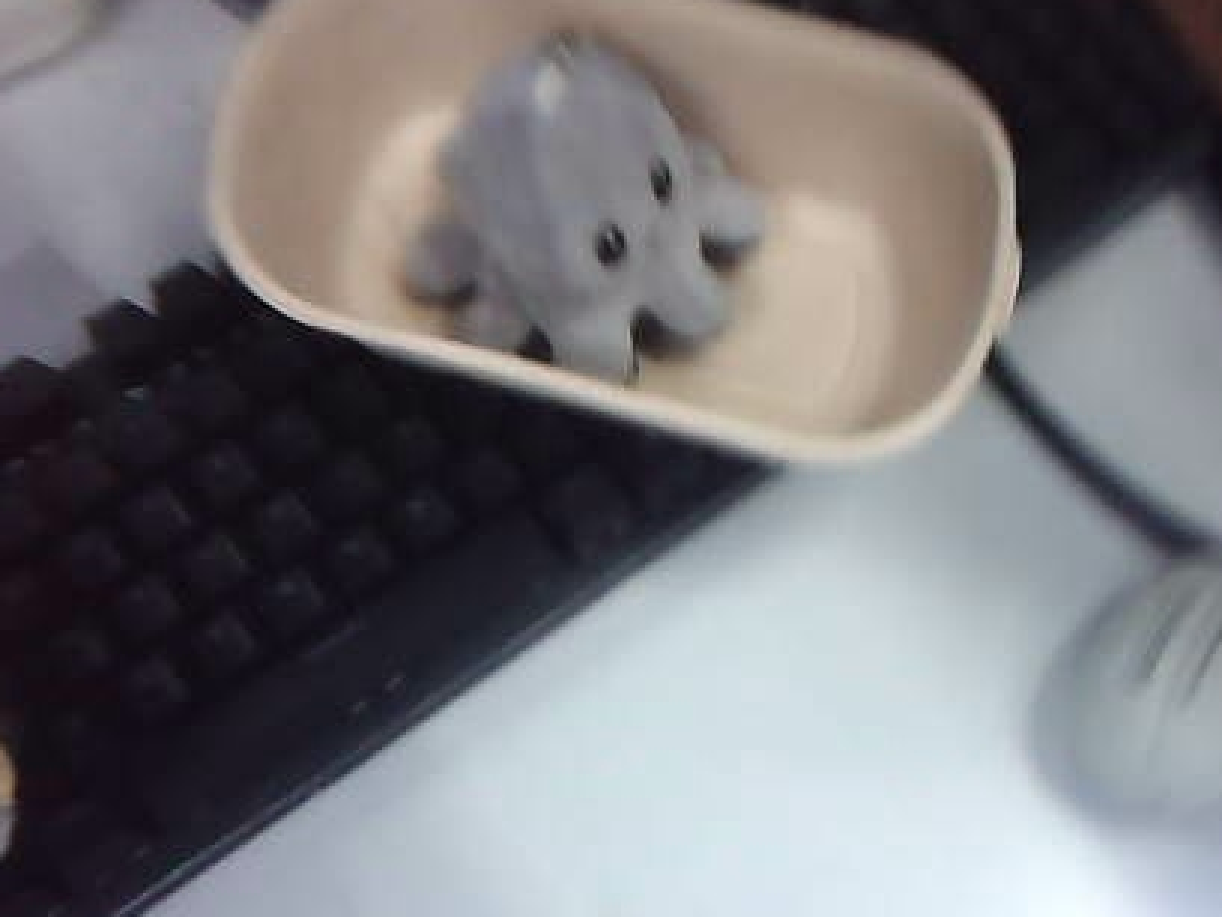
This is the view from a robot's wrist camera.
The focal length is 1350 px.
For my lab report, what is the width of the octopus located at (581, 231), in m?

0.072 m.

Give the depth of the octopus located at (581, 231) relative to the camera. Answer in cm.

31.7 cm.

